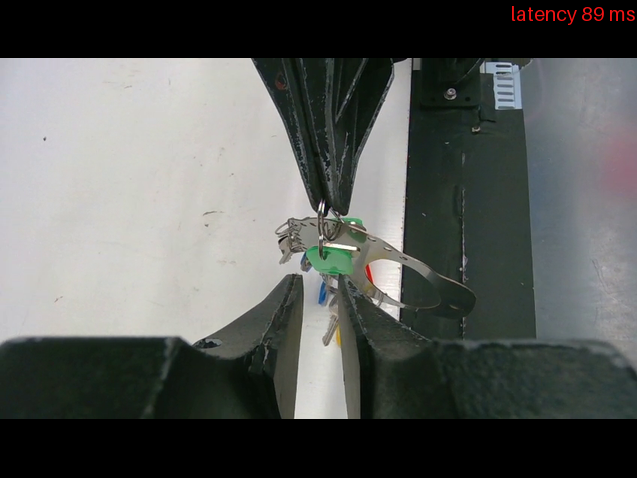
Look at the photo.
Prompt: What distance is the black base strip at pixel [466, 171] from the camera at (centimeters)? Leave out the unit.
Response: 36.9

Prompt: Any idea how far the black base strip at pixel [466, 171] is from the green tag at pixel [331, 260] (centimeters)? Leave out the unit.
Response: 28.1

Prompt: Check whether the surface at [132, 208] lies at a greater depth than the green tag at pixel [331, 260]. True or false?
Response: true

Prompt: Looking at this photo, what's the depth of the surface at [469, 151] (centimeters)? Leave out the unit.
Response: 37.4

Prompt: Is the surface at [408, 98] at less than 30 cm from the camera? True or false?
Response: false

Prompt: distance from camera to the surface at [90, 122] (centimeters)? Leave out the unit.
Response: 48.2

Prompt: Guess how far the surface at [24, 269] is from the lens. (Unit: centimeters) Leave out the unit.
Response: 43.5

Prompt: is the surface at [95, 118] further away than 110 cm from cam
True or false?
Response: false

